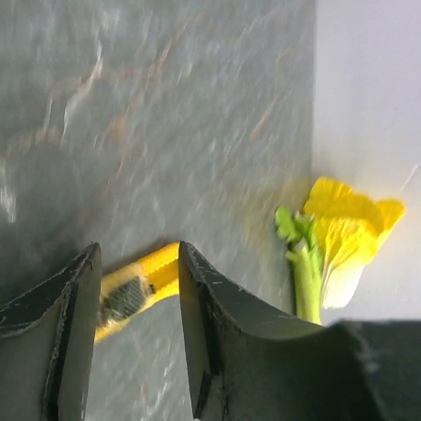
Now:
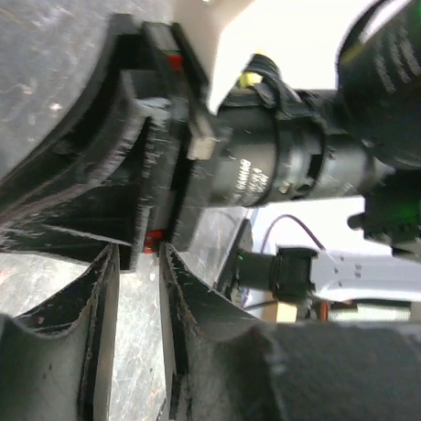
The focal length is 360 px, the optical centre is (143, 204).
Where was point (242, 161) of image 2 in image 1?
out of view
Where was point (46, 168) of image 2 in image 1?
out of view
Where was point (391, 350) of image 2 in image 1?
on the gripper
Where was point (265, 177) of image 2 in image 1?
out of view
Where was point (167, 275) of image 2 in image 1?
on the gripper
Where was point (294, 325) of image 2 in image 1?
on the gripper
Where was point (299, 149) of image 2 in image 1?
out of view
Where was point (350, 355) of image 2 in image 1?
on the gripper
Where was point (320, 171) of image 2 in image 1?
out of view
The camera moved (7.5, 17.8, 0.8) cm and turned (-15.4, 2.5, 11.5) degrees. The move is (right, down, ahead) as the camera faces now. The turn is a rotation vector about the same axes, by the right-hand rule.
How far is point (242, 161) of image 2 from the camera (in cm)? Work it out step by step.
In image 1: out of view, so can't triangulate
Depth ~ 14.9 cm
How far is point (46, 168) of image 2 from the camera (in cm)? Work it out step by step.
In image 1: out of view, so can't triangulate
Depth ~ 18.0 cm
